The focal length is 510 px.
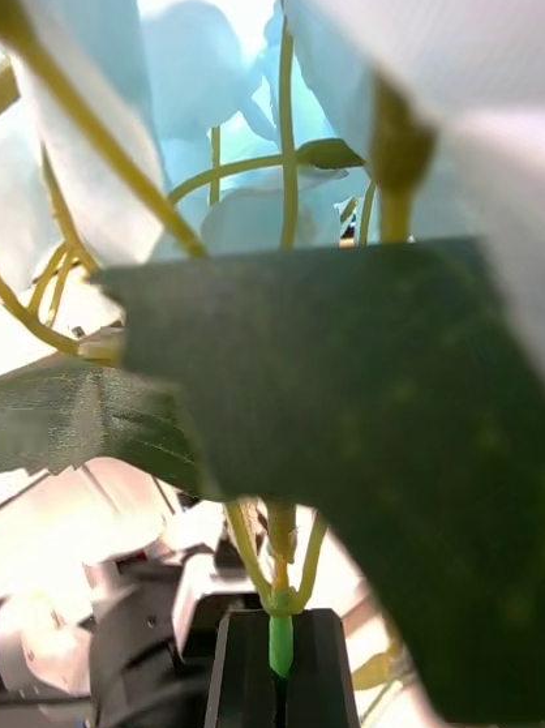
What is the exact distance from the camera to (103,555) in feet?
1.09

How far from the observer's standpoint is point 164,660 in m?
0.24

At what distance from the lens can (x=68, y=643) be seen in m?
0.35

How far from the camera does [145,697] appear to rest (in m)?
0.21

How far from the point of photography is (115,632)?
28.1 cm

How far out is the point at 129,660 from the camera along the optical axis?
0.25 meters

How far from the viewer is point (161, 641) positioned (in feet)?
0.82

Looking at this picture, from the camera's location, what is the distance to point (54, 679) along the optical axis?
0.33 metres

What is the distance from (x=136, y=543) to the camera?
1.102 feet
